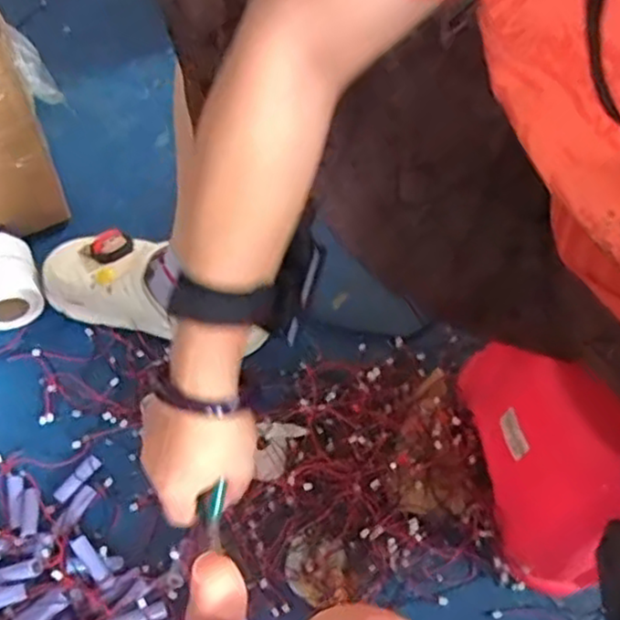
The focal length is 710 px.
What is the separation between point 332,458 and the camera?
681mm

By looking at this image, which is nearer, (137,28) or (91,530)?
(91,530)

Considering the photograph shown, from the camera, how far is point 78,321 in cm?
77.3

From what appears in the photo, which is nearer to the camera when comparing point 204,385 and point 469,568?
point 204,385

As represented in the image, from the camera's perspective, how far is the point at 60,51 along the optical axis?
1033mm

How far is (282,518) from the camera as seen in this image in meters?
0.66

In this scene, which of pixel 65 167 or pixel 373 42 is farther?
pixel 65 167

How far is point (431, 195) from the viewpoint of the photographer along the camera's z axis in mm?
499

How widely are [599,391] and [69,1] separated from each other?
3.220 feet

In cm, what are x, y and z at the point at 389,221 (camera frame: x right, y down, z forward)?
(6.2, -6.9, 55.0)

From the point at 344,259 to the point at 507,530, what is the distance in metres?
0.33

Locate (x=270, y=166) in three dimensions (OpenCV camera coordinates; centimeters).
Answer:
(-2.2, -8.1, 39.8)

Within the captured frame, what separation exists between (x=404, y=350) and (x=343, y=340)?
2.69 inches

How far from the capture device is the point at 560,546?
595 mm

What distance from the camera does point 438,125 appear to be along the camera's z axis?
463 millimetres

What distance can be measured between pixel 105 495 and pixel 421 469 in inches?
11.81

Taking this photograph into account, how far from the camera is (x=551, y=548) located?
60.5 centimetres

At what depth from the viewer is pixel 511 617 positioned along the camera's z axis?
0.63m

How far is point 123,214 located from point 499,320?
490 millimetres

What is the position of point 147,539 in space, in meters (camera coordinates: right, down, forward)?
(-0.151, 0.212, 0.663)

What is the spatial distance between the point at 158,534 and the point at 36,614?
4.71 inches

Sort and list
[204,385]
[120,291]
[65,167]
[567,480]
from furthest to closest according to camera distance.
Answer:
[65,167] > [120,291] > [567,480] > [204,385]

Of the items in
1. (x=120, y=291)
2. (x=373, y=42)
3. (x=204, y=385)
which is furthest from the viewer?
(x=120, y=291)
